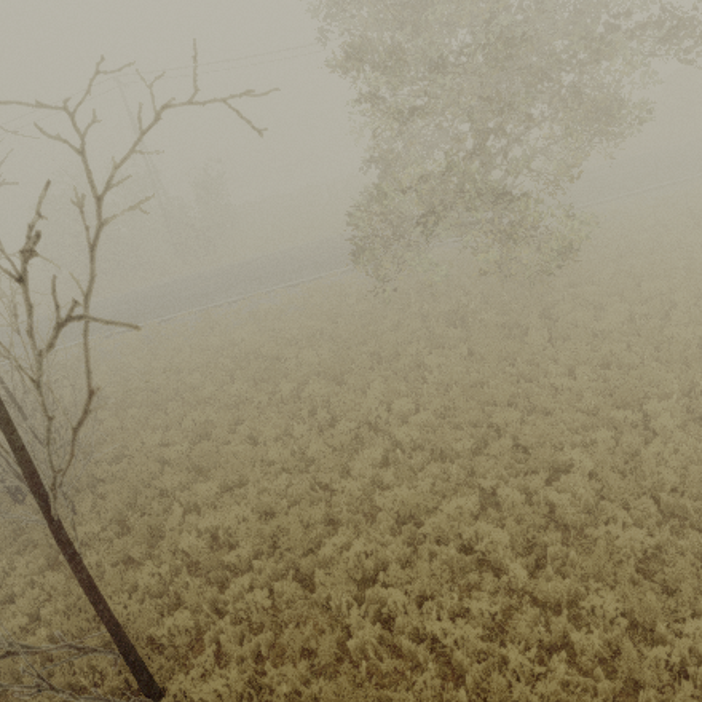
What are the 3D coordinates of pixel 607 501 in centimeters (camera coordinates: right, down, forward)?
(407, 240, 865)

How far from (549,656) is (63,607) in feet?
26.5

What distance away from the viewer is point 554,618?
7.33 meters

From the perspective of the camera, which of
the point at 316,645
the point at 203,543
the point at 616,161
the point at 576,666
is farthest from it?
the point at 616,161

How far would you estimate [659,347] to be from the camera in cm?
1289

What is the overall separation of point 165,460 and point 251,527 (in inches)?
178

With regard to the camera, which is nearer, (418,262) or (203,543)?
(203,543)

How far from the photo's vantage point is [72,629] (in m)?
8.22

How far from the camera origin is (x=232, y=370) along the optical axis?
16.3 meters

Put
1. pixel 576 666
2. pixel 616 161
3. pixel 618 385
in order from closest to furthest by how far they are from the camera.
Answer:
pixel 576 666, pixel 618 385, pixel 616 161

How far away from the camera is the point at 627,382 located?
1115 centimetres

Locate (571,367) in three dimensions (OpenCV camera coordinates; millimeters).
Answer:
(5238, 377, 12712)

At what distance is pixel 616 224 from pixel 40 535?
2148 centimetres

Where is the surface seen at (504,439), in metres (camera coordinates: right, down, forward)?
(2.96, 1.71, 10.32)

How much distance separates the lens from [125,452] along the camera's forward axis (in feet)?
43.0

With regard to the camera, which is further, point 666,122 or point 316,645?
point 666,122

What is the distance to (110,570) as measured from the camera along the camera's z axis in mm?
9642

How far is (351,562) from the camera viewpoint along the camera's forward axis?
337 inches

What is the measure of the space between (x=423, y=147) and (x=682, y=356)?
11.0 meters

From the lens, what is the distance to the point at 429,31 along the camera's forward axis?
12470 millimetres

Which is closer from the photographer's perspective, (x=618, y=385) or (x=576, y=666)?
(x=576, y=666)

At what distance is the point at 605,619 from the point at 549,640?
2.56 feet
